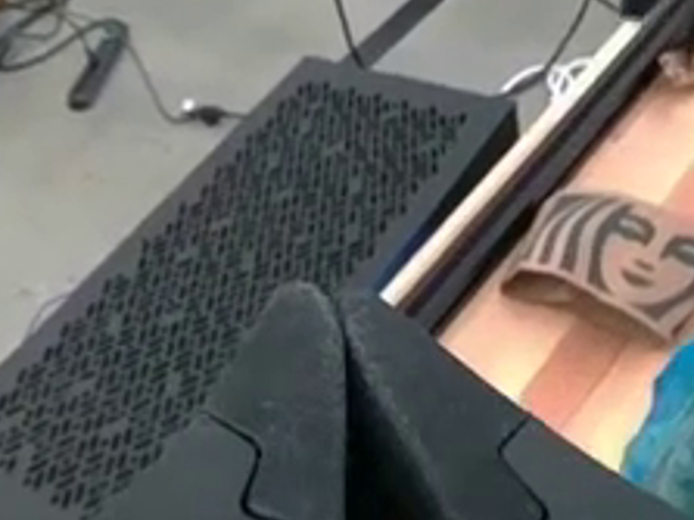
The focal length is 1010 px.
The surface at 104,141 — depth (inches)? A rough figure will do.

Roughly 78 in.

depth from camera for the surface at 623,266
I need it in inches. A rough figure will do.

The camera is 20 in from the surface at 623,266.

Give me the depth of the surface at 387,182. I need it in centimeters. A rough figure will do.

It's roughly 90 cm from the lens.

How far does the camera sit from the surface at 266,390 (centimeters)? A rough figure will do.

8 cm or so.

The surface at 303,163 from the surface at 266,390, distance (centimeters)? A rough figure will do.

Looks like 87 cm.

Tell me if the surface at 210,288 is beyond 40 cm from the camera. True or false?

True.

